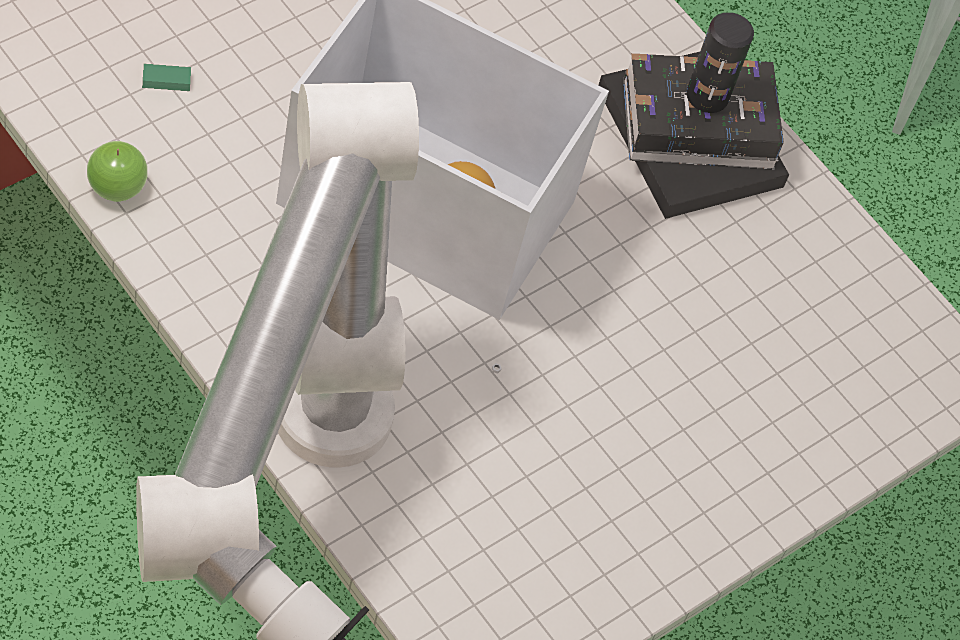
Operator: how far away is the can seen at (719, 62) from the camera in this shot
[A] 286 centimeters
[B] 202 centimeters
[C] 101 centimeters
[D] 143 centimeters
Robot: [A] 286 centimeters
Operator: I'd like to know the distance between the surface at (184, 420) and the can seen at (719, 62).
[A] 102 centimeters
[B] 51 centimeters
Robot: [A] 102 centimeters
Operator: Depth reading at the block seen at (166, 77)?
[A] 294 centimeters
[B] 159 centimeters
[C] 544 centimeters
Robot: [A] 294 centimeters
Operator: Work out how far the surface at (184, 420) is from the camera's viewpoint.
[A] 169 centimeters
[B] 346 centimeters
Robot: [B] 346 centimeters
Operator: Checking: how far is the surface at (771, 280) from the block seen at (166, 77)?
[A] 77 centimeters
[B] 245 centimeters
[C] 137 centimeters
Robot: [A] 77 centimeters
